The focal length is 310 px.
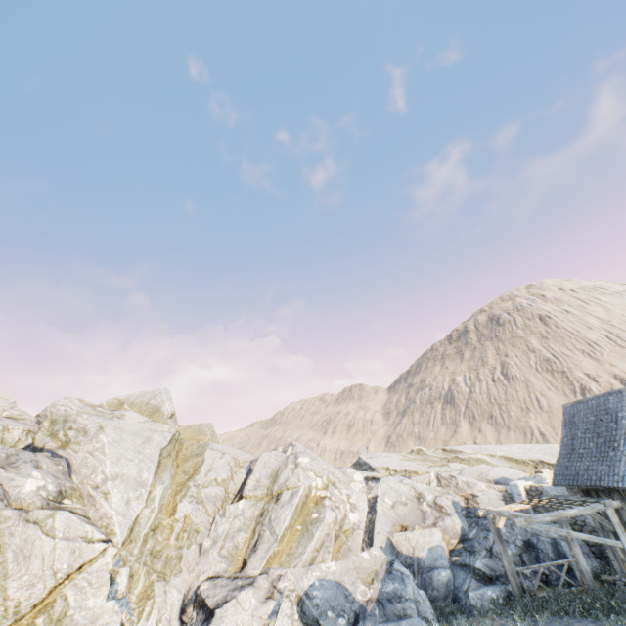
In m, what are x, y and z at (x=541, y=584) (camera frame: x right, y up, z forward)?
(8.62, -10.24, 11.81)

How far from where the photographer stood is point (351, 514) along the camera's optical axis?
1602 centimetres

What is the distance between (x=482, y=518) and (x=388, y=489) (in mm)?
4933

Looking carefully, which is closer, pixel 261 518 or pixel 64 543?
pixel 64 543

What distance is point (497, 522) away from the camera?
12.5 metres

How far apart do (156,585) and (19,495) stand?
21.5ft

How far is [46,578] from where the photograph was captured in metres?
11.1

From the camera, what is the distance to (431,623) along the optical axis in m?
10.3

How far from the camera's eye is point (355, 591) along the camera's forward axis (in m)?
11.6

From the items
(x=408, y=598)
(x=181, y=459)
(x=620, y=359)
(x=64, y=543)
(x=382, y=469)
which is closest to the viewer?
(x=408, y=598)

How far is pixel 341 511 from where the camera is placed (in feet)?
51.8

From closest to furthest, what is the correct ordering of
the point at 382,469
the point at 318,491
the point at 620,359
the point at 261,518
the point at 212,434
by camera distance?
the point at 261,518
the point at 318,491
the point at 212,434
the point at 382,469
the point at 620,359

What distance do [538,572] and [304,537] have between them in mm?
9247

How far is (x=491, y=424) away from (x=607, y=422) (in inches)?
2231

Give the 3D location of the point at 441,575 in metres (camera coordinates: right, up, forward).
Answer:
(5.59, -11.41, 13.59)

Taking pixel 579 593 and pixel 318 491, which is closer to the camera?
pixel 579 593

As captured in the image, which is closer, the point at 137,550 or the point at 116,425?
the point at 137,550

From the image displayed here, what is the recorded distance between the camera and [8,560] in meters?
11.0

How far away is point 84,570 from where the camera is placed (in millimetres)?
11742

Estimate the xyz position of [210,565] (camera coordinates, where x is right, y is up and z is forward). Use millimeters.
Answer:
(-4447, -11000, 13617)

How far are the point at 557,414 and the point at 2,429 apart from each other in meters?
70.5

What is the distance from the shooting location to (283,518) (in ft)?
47.9

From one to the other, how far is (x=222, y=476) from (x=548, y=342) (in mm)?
79060
